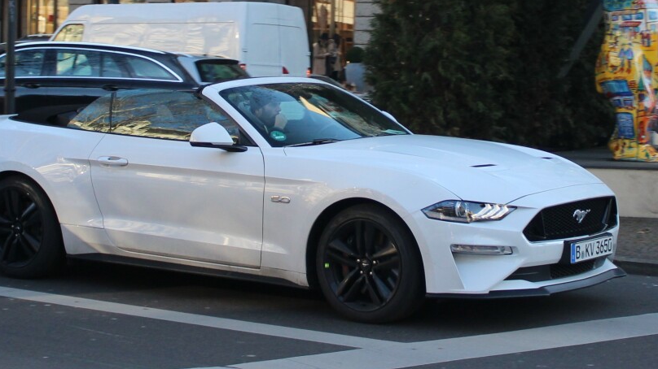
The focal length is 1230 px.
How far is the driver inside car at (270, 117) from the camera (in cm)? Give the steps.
Edge pixels: (262, 88), (274, 140)
True size ≈ 35.3 cm
Apparent size = √((274 - 262)² + (140 - 88)²) = 53 px
Distance from the camera = focal length · true size / apparent size = 1230 · 35.3 / 53 = 819.2 cm
